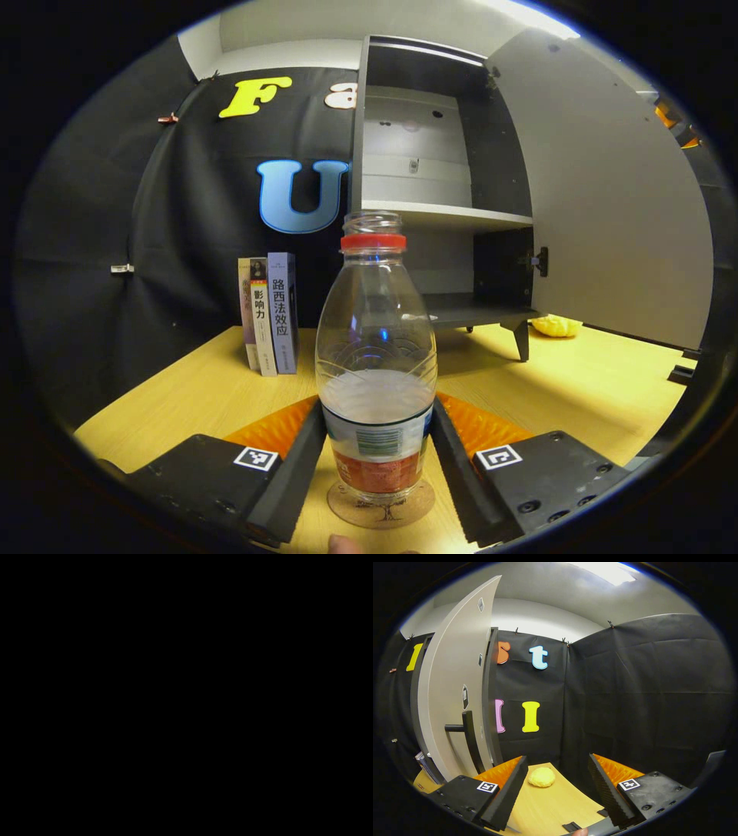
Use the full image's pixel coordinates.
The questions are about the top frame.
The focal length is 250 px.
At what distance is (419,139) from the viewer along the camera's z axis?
0.663 m

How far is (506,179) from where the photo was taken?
501mm

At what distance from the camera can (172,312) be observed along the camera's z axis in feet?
2.247

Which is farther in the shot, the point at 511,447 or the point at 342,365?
the point at 342,365

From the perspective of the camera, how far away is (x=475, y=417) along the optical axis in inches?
3.82

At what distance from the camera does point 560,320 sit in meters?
0.517

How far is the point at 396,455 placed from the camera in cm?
9.7

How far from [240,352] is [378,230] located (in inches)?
22.91

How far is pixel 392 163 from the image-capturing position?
647 mm

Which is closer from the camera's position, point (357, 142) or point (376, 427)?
point (376, 427)

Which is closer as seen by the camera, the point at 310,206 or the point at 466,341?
the point at 466,341

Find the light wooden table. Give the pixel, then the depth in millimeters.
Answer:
(192, 401), 284 millimeters

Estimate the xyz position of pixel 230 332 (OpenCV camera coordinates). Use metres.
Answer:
(-0.436, 0.192, 0.680)

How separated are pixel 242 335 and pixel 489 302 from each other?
2.247ft

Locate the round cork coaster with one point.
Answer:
(379,511)

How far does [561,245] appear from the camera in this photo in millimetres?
334

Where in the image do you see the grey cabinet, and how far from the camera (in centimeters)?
(438,184), 67.9 centimeters

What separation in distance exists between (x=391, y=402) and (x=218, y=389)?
1.349 feet

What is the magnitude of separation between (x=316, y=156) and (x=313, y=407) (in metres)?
0.872

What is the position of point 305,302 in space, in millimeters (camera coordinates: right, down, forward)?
(-209, 92, 797)
